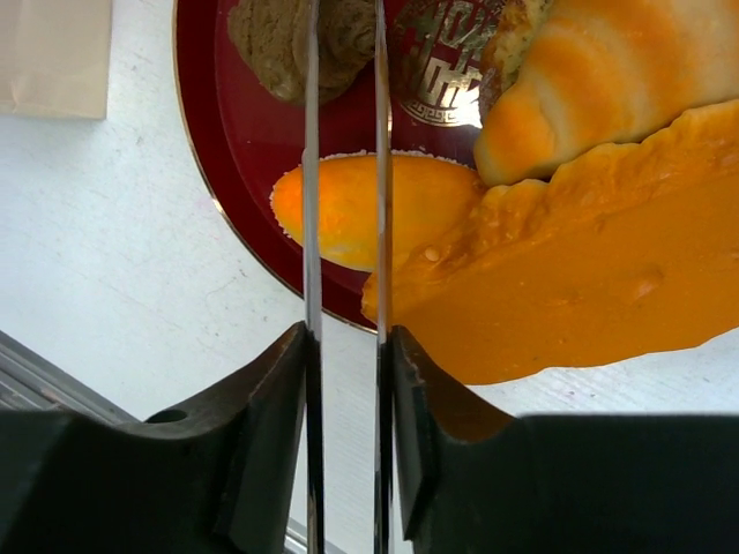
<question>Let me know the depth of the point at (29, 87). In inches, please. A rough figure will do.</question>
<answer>About 10 in from the camera.</answer>
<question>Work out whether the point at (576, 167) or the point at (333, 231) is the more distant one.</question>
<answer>The point at (333, 231).</answer>
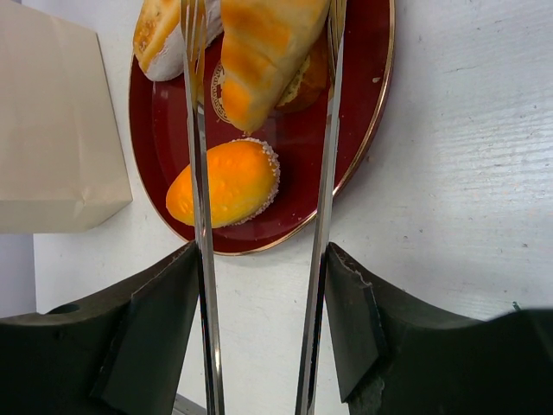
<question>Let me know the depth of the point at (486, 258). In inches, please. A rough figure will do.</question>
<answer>About 7 in from the camera.</answer>
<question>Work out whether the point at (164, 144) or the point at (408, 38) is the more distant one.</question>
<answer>The point at (164, 144).</answer>
